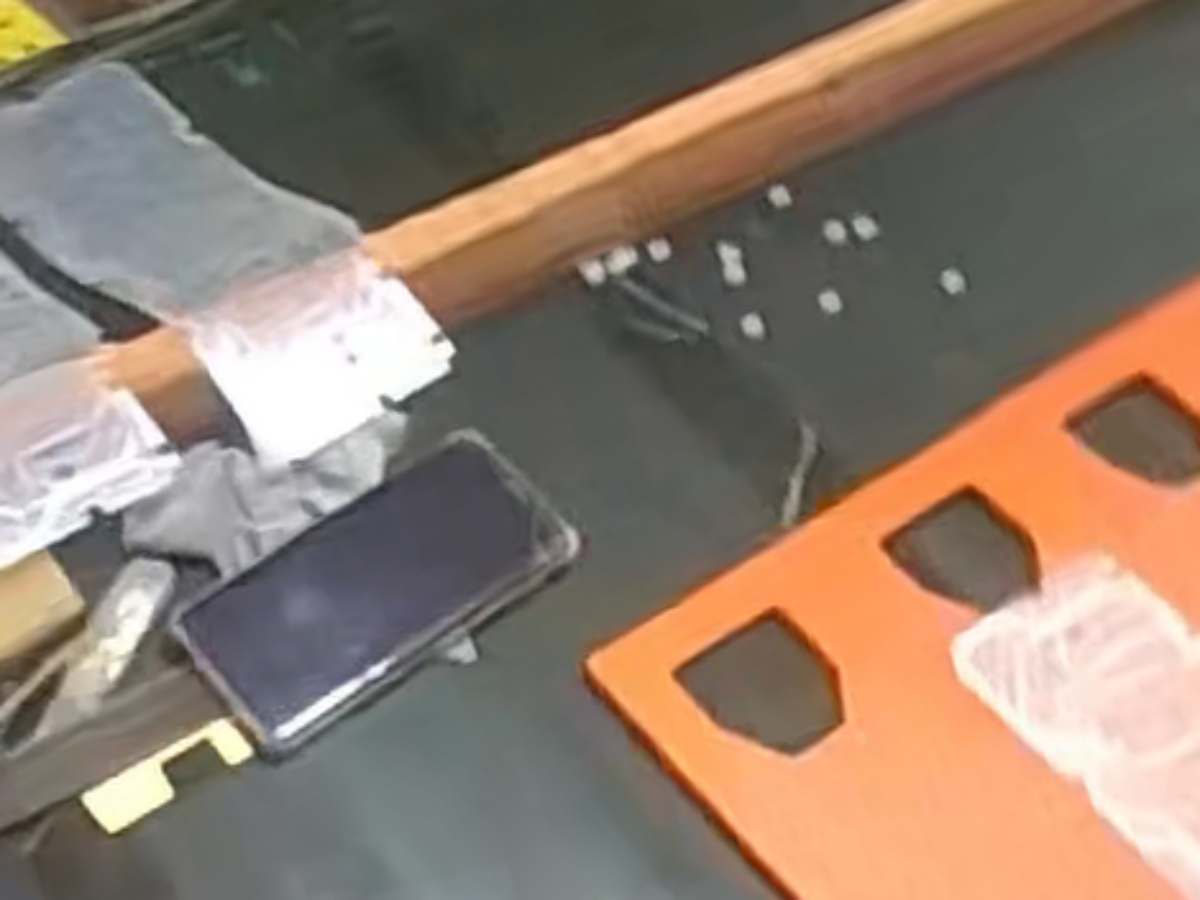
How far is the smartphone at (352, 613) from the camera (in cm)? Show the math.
Opposite edges: (212, 692), (536, 486)
Physical size parallel to the image plane ≈ 15.4 cm
Size in the image = √((536 - 212)² + (692 - 486)²) = 384 px
Focal length ≈ 1930 px
Depth = focal length · physical size / size in the image = 1930 · 15.4 / 384 = 77.4 cm
